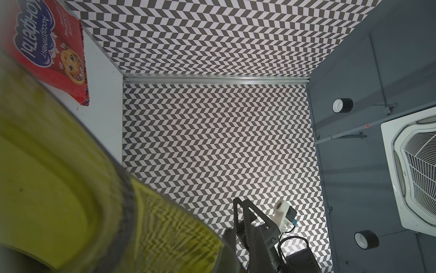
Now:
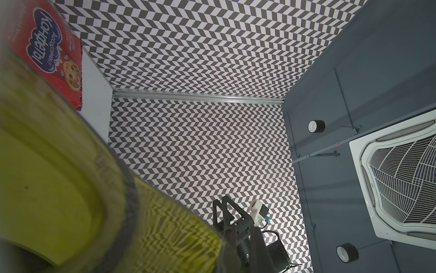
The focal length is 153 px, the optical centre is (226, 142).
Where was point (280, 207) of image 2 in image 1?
[300, 199]
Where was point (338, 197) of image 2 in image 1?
[361, 182]
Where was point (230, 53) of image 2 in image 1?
[249, 25]
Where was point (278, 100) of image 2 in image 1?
[302, 79]
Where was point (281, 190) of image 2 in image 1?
[302, 182]
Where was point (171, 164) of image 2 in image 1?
[186, 154]
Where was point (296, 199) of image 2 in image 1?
[317, 191]
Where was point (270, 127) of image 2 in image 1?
[292, 111]
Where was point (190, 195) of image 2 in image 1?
[206, 184]
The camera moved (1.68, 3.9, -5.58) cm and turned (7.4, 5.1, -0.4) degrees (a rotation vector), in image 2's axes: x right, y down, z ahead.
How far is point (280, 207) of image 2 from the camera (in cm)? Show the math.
In image 1: (300, 199)
Lens distortion: small, but non-square pixels can throw off triangulation
Depth by eye ~ 81.6 cm
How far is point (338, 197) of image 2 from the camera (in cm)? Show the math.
In image 1: (361, 182)
Lens distortion: small
With the camera's turn undone = (361, 182) rotated by (-7.4, -5.1, 0.4) degrees = (343, 201)
Shift in x = 343 - 338 = 5 px, too small to triangulate
Depth by eye ~ 187.1 cm
